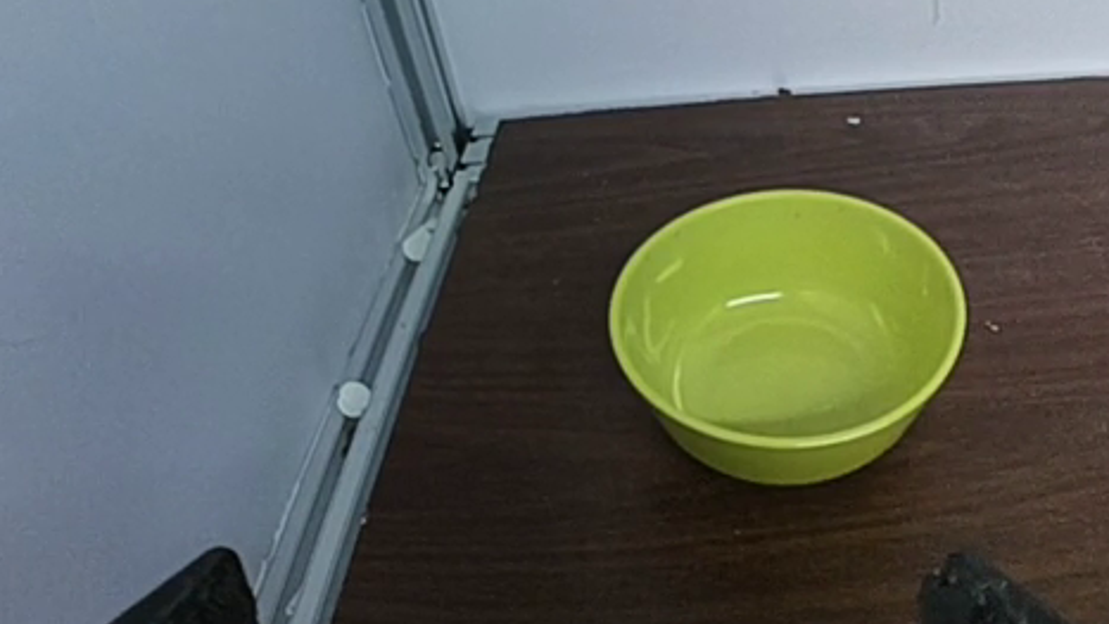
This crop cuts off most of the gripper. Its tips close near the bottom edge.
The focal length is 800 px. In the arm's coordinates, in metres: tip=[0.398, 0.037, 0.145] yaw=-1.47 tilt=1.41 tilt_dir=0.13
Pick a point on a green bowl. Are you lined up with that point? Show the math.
Green bowl: pixel (784, 323)
Where the gripper would land, going straight down: below the image
Offset right in the image ≈ 0.053 m
Offset up in the image ≈ 0.164 m
Image right, in the arm's axes = (cos(yaw), sin(yaw)) = (cos(-1.47), sin(-1.47)) = (0.101, -0.995)
Image up, in the arm's axes = (-sin(yaw), cos(yaw)) = (0.995, 0.101)
Move = offset right × image right + offset up × image up = 0.053 × (0.101, -0.995) + 0.164 × (0.995, 0.101) = (0.169, -0.036) m
New position = tip + move = (0.398, 0.037) + (0.169, -0.036) = (0.567, 0.001) m
Distance to move = √(0.169² + (-0.036)²) = 0.173 m
Lined up (within 0.02 m)? 0.173 ≥ 0.02, so no
